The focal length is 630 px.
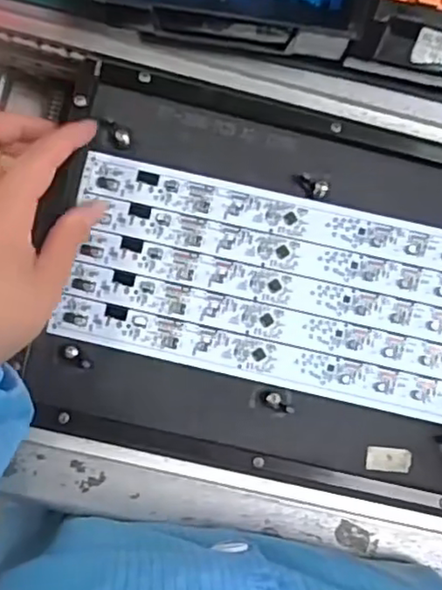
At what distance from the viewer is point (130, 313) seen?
408mm

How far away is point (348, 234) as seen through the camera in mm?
406

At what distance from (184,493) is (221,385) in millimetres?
73

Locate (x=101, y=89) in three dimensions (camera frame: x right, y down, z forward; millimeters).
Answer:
(-76, -130, 423)

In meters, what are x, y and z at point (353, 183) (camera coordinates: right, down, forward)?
(0.087, -0.073, 0.425)

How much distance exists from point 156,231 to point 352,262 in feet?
0.414

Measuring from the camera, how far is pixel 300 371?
1.307 ft

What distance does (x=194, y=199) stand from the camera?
0.415m

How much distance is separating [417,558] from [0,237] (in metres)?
0.320

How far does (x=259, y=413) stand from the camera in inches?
16.06

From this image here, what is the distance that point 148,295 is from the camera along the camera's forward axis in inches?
16.07

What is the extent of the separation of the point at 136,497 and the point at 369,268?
0.206 meters

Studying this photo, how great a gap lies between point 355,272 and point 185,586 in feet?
0.729

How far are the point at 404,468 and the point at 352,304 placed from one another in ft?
0.375

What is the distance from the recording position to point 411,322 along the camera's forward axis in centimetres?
39.5

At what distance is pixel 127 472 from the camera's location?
0.392 meters

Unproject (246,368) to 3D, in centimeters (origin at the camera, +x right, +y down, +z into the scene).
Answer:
(1.6, 4.7, 40.1)

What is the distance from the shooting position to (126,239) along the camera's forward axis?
16.29 inches
